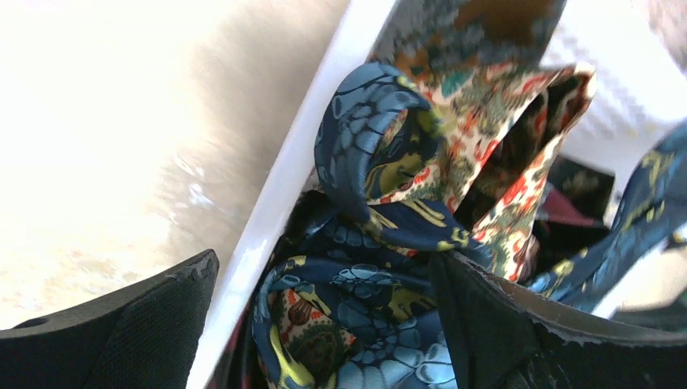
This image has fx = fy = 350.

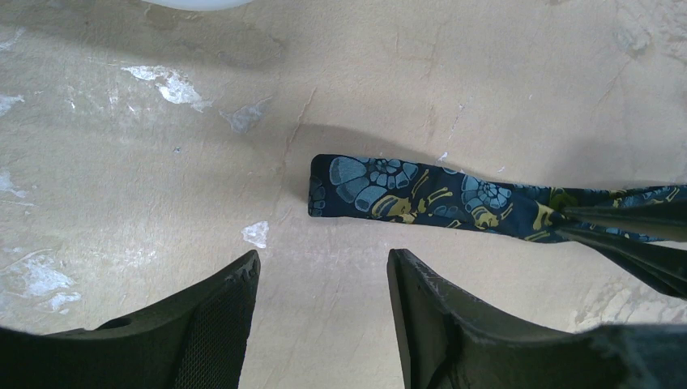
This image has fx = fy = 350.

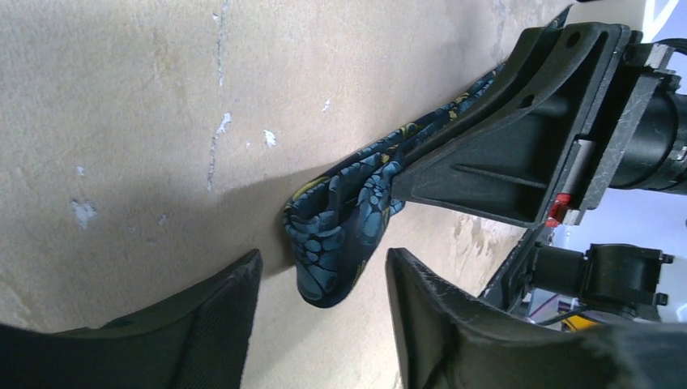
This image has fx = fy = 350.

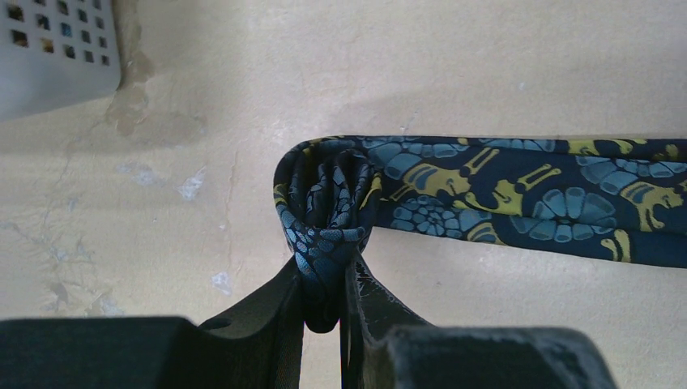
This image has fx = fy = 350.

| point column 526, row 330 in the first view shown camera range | 3 inches |
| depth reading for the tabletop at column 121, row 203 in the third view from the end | 7 inches |
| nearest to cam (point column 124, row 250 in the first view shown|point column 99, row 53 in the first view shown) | point column 99, row 53 in the first view shown |
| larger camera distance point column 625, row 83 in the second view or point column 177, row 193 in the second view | point column 625, row 83 in the second view |
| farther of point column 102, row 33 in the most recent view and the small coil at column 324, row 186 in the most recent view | point column 102, row 33 in the most recent view |
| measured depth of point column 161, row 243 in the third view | 5 inches |
